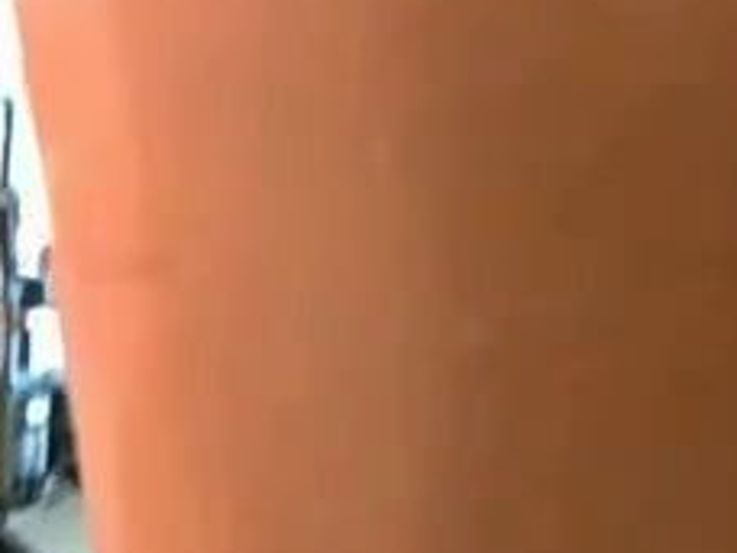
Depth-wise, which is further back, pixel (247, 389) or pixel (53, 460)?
pixel (53, 460)

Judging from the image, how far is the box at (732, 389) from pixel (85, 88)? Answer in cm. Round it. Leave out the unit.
4

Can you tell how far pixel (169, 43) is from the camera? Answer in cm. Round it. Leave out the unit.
5

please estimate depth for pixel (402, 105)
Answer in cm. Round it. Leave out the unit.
5

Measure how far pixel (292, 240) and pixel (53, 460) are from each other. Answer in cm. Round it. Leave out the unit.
436

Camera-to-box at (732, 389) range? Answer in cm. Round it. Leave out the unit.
5

